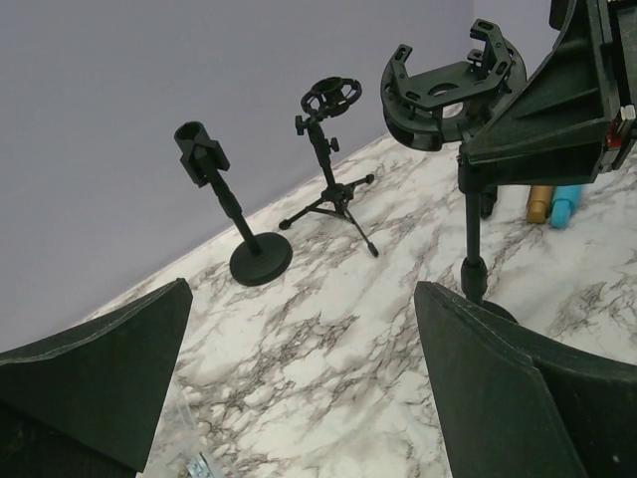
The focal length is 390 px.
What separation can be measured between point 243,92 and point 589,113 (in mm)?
531

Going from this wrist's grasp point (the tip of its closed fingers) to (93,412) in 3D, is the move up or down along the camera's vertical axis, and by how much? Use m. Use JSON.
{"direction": "down", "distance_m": 0.020}

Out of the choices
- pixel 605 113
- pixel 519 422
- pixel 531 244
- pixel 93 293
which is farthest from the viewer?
pixel 93 293

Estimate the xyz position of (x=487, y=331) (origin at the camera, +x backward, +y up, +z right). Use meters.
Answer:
(-0.093, -0.021, 0.040)

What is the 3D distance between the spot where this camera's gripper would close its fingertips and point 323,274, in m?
0.459

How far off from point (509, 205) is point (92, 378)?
0.624 metres

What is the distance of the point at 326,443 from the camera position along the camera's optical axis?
0.432m

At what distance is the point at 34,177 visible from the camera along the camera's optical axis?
0.551 m

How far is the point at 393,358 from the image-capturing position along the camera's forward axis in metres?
0.481

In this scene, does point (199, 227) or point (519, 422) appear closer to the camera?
point (519, 422)

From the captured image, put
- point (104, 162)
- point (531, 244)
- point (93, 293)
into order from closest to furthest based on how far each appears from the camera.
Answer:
point (531, 244) → point (104, 162) → point (93, 293)

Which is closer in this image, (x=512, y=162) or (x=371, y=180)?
(x=512, y=162)

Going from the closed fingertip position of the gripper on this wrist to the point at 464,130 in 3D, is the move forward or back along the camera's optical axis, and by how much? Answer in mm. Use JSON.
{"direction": "forward", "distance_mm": 139}

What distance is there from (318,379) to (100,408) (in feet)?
1.380

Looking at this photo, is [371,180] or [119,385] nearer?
[119,385]

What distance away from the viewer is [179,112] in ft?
1.998

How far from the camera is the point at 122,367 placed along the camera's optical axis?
0.332ft

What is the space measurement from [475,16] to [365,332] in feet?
2.340

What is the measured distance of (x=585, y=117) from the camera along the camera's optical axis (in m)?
0.238

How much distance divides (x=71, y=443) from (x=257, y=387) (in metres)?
0.448

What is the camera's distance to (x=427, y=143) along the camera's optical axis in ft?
0.971

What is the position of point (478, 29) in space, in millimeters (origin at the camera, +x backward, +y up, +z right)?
(-290, 161, 118)

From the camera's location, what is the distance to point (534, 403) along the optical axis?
0.066 meters

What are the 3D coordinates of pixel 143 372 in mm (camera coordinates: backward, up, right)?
(-112, -37, -51)

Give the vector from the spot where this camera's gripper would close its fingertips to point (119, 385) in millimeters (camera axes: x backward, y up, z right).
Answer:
(50, -18, -45)

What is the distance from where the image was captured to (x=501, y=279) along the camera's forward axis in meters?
0.516

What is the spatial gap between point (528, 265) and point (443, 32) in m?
0.538
